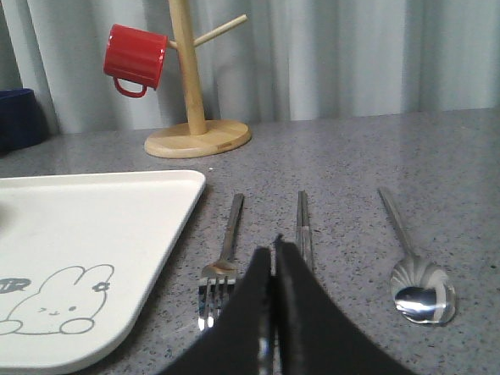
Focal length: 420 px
In gripper-forward terms, how far away is the fork at (219, 275) from the tips? [cm]
12.4 centimetres

If the end effector should aim straight at the spoon, what in-plane move is needed? [cm]
8.8 centimetres right, then 9.0 centimetres down

How far must the arm move sideways so the gripper is aligned with the white plate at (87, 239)? [cm]
15.7 centimetres left

From the jaws, how far left or right is the fork at (219, 275)? [cm]
3.5 centimetres left

